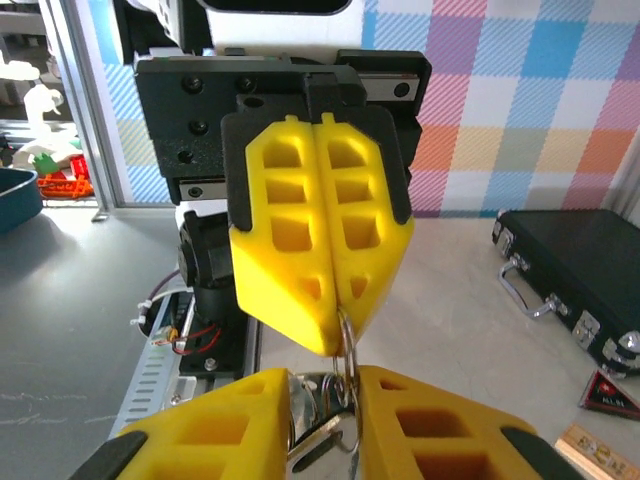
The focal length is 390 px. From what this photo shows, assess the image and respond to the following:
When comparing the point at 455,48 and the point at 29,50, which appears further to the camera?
the point at 29,50

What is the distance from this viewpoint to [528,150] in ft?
2.472

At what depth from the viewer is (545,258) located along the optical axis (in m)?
0.533

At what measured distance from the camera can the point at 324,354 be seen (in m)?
0.098

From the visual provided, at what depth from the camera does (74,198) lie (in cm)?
76.2

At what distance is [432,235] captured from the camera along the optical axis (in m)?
0.698

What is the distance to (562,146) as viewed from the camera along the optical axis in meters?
0.755

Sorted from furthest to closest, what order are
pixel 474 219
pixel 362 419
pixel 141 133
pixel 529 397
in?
1. pixel 474 219
2. pixel 141 133
3. pixel 529 397
4. pixel 362 419

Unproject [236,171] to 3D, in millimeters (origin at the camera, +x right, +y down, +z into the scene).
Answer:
(-21, -19, 104)

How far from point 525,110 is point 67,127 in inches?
43.09

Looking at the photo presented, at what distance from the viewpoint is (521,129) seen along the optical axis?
2.394ft

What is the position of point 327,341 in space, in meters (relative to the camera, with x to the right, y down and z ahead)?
(0.003, 0.024, 0.095)

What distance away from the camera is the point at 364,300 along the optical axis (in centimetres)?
9.7

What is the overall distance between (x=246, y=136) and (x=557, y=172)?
85.0 cm

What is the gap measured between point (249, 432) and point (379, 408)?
0.076 feet

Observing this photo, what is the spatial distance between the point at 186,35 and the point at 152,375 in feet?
1.138
